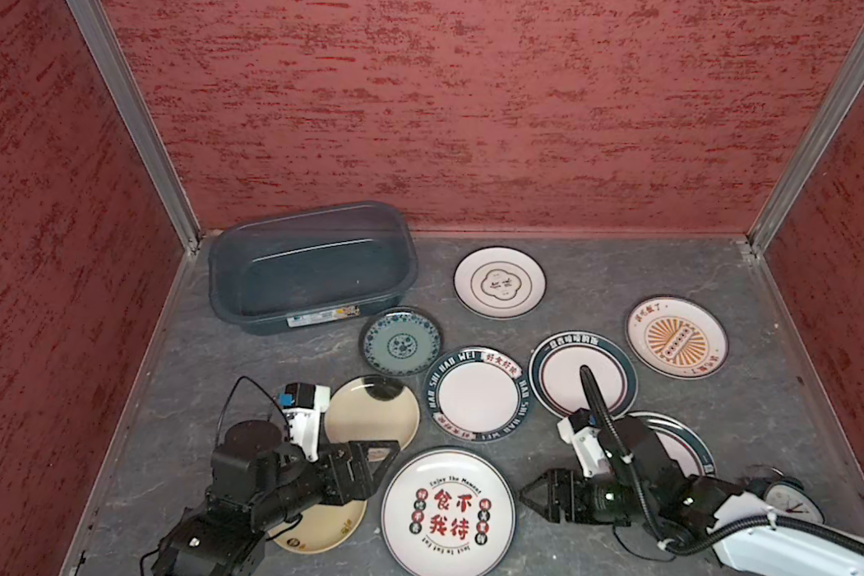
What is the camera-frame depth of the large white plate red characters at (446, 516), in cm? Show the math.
Real size ≈ 19.0 cm
Edges: (399, 563), (494, 468)
Size in the image = √((494 - 399)² + (563 - 468)²) = 134 px
Focal length ≈ 600 px
Distance = focal length × real size / size in the image = 600 × 19.0 / 134 = 85.1 cm
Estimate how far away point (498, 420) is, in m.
0.965
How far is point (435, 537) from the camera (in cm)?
84.7
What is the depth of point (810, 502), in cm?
84.5
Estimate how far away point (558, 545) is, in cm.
85.3
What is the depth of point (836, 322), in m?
1.051
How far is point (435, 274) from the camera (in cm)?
118.1
